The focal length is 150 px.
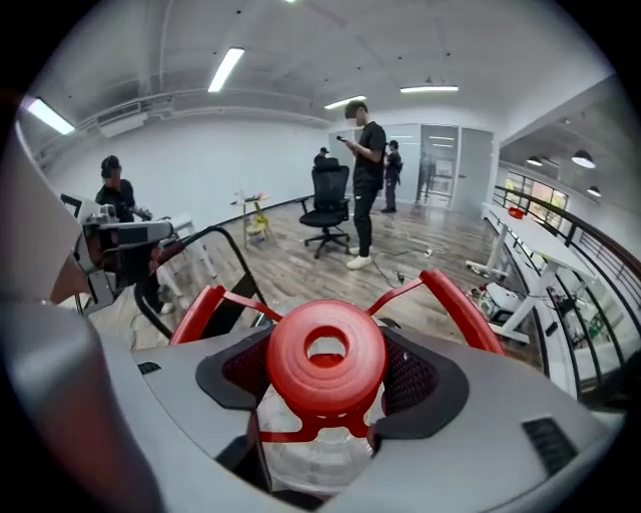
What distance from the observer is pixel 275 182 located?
158.03 inches

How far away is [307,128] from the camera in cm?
404.7

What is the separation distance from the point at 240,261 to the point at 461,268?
2073 millimetres

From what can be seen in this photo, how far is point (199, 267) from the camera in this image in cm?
179.2

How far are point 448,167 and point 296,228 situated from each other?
415.0 cm

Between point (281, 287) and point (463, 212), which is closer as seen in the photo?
point (281, 287)

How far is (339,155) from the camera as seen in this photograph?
4663mm

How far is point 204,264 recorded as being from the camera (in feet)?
6.087

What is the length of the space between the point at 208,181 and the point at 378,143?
368.9 centimetres

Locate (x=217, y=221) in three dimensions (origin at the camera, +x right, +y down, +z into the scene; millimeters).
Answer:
(-2759, -842, 3209)

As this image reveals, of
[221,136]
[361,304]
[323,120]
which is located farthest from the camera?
[323,120]

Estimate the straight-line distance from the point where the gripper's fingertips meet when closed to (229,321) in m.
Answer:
0.719

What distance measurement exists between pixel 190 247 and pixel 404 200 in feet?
18.199

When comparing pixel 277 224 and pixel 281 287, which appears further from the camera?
pixel 277 224

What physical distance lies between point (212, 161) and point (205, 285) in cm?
303.8

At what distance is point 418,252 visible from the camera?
5.657 feet

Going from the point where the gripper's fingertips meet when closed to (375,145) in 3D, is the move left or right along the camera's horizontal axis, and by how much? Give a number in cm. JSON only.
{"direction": "right", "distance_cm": 38.2}

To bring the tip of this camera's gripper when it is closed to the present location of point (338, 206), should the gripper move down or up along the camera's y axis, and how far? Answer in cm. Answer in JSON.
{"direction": "up", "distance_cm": 69.1}

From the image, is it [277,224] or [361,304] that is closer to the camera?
[361,304]

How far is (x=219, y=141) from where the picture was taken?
2563 mm

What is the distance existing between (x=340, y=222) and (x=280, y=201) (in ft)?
11.191

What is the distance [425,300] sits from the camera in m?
1.120

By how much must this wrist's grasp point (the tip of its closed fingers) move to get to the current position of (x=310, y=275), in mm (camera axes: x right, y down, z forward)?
(-179, 144, 1431)

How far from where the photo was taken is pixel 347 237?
2125mm

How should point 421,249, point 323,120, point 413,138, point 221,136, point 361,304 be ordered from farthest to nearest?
1. point 323,120
2. point 413,138
3. point 221,136
4. point 421,249
5. point 361,304

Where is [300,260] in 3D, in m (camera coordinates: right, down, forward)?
(-0.338, 0.050, 1.797)

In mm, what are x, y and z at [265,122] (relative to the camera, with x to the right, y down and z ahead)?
(-1707, -3598, 3121)
